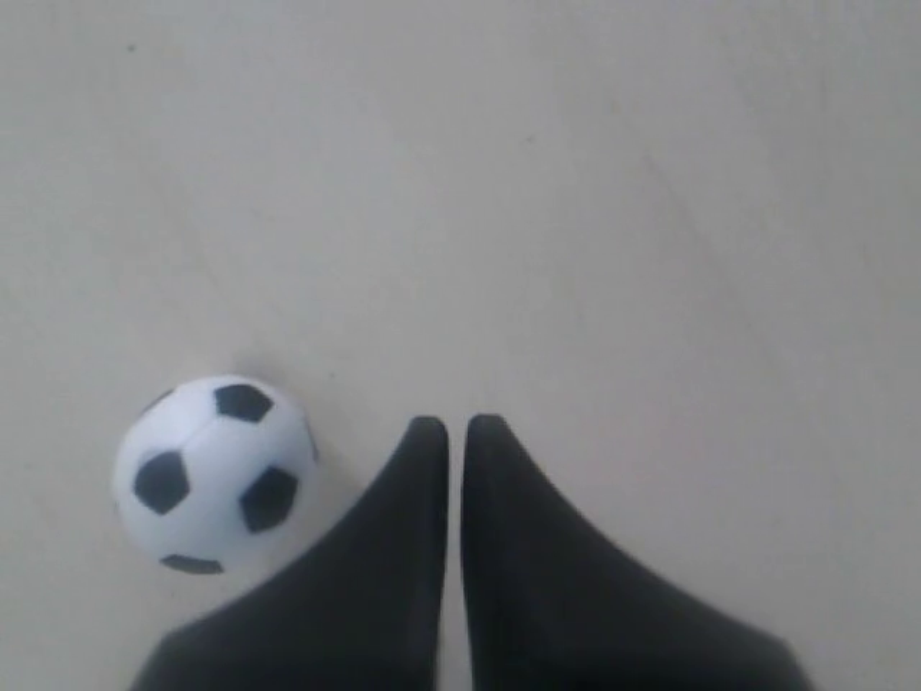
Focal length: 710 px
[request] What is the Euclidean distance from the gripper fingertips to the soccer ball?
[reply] Around 4.2 cm.
